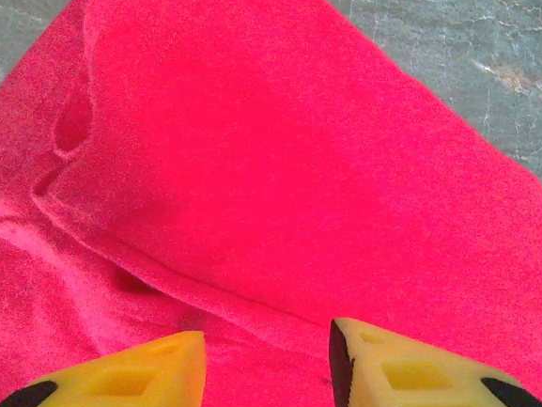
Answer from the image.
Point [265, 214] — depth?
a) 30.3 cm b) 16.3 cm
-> b
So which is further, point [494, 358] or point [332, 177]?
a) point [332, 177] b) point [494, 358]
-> b
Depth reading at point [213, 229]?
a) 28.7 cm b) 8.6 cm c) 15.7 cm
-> c
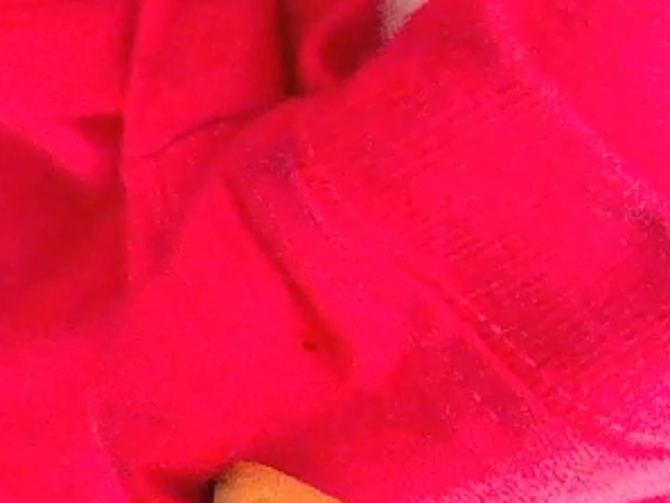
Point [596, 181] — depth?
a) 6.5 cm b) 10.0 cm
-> b
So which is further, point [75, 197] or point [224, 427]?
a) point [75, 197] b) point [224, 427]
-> a
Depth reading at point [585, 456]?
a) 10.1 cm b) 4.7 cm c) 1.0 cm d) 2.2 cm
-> a
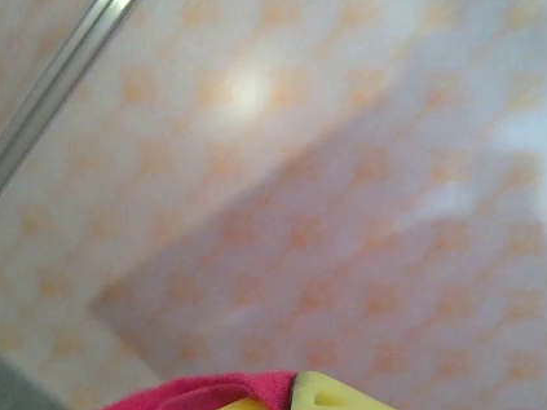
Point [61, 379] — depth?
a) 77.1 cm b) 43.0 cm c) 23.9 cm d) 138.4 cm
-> a
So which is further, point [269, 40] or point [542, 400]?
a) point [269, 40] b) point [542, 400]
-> b
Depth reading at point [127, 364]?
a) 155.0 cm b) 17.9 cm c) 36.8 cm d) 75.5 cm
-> d
